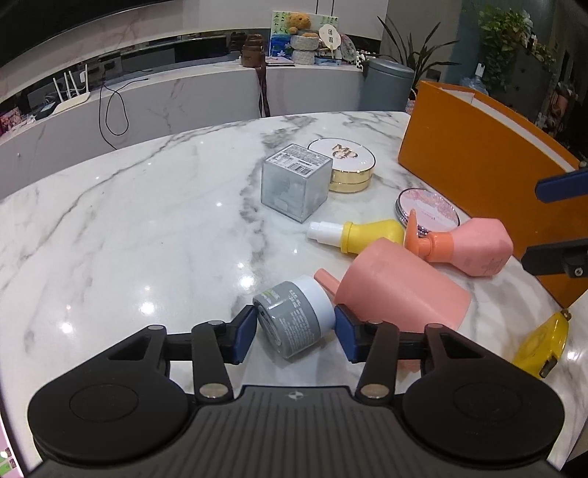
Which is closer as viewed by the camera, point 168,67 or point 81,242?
point 81,242

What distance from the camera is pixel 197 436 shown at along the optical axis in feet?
0.14

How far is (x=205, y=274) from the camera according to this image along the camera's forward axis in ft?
0.64

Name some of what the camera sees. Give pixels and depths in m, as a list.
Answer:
- marble table (129, 220): 0.227 m
- orange box (478, 176): 0.243 m
- big pink bottle (401, 291): 0.138 m
- small grey jar (294, 316): 0.134 m

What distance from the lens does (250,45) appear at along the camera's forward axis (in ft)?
3.26

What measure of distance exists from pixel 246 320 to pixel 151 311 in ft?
0.30

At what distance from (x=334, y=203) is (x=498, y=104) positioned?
0.36 metres

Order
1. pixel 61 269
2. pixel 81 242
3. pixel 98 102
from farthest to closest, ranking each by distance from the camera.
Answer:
1. pixel 98 102
2. pixel 81 242
3. pixel 61 269

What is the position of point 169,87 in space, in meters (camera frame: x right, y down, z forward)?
(-0.539, -0.677, 0.951)

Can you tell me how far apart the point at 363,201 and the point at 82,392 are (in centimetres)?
26.7

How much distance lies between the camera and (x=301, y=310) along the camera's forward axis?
13.5 centimetres

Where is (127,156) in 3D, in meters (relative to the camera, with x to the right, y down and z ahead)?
(-0.224, -0.119, 0.305)

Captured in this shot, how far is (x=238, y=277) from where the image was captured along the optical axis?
0.647ft

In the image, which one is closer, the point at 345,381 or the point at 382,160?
the point at 345,381

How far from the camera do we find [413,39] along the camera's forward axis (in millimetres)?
1326

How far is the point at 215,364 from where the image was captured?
0.240 feet

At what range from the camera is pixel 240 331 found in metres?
0.11

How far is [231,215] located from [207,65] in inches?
50.83
